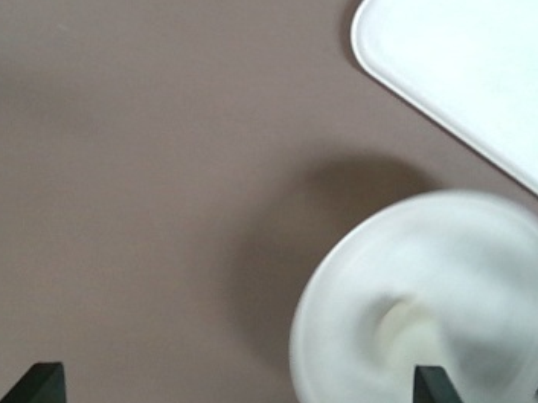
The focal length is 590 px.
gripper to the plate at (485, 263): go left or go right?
Right
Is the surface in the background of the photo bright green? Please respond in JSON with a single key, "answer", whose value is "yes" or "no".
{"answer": "no"}
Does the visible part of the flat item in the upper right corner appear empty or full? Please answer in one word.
Empty
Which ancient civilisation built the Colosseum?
The Colosseum was built by the ancient Romans.
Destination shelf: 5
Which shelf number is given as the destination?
Shelf 5
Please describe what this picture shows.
The picture shows a blurred, round white object with a pale form at its centre and part of a white, flat item with a rounded corner, above a plain brownish-grey surface, with dark gripper tips at the lower edge.
